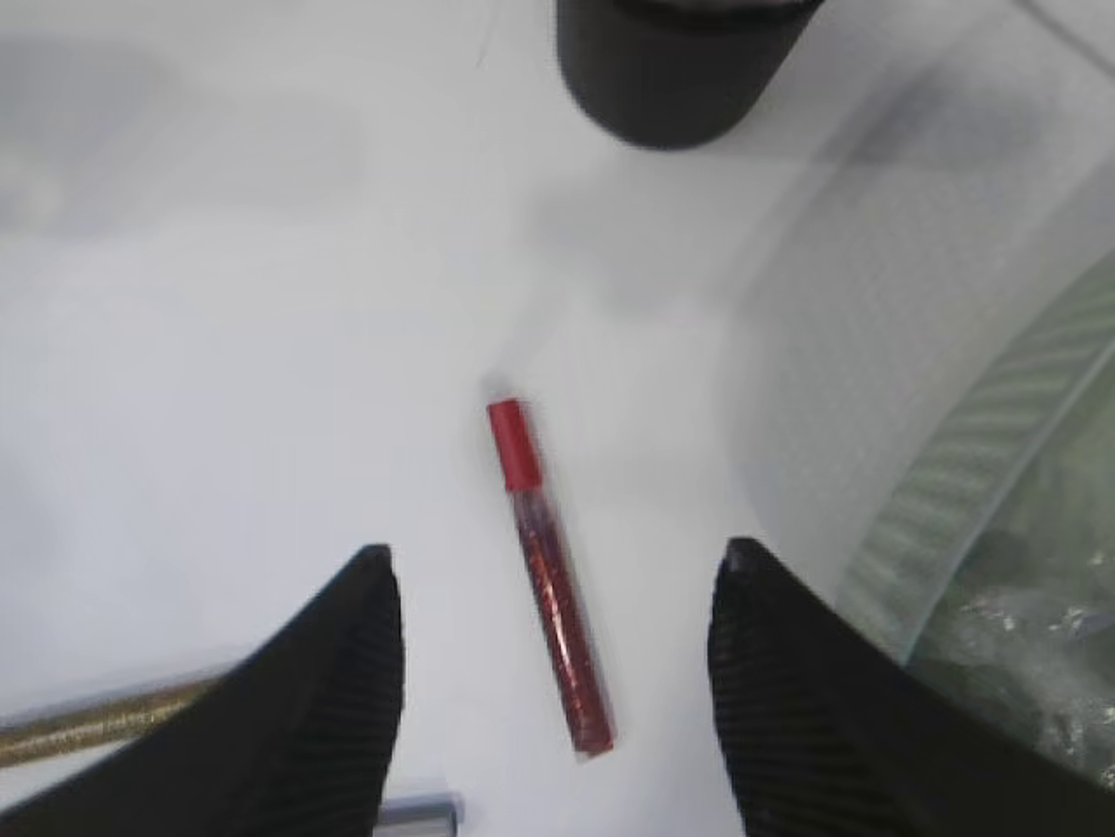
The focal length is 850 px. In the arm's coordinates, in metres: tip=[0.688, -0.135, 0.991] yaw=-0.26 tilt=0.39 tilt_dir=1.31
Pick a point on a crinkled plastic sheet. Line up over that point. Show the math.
Crinkled plastic sheet: pixel (1028, 647)
Where the gripper would land: (544, 438)
Error right in the image ≈ 0.151 m
Error up in the image ≈ -0.063 m
Image right, in the arm's axes = (cos(yaw), sin(yaw)) = (cos(-0.26), sin(-0.26)) = (0.966, -0.257)
Image up, in the arm's axes = (-sin(yaw), cos(yaw)) = (0.257, 0.966)
Move = error right × image right + error up × image up = 0.151 × (0.966, -0.257) + (-0.063) × (0.257, 0.966) = (0.130, -0.100) m
New position = tip + move = (0.688, -0.135) + (0.130, -0.100) = (0.818, -0.235) m
Length of the move = √(0.130² + (-0.100)²) = 0.164 m
Lined up before moving (within 0.02 m)? 0.164 ≥ 0.02, so no
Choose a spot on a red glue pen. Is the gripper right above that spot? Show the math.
Red glue pen: pixel (549, 578)
Where the gripper would land: (544, 438)
Error right in the image ≈ 0.001 m
Error up in the image ≈ -0.048 m
Image right, in the arm's axes = (cos(yaw), sin(yaw)) = (cos(-0.26), sin(-0.26)) = (0.966, -0.257)
Image up, in the arm's axes = (-sin(yaw), cos(yaw)) = (0.257, 0.966)
Move = error right × image right + error up × image up = 0.001 × (0.966, -0.257) + (-0.048) × (0.257, 0.966) = (-0.011, -0.047) m
New position = tip + move = (0.688, -0.135) + (-0.011, -0.047) = (0.677, -0.182) m
Length of the move = √((-0.011)² + (-0.047)²) = 0.048 m
Lined up (within 0.02 m)? 0.048 ≥ 0.02, so no
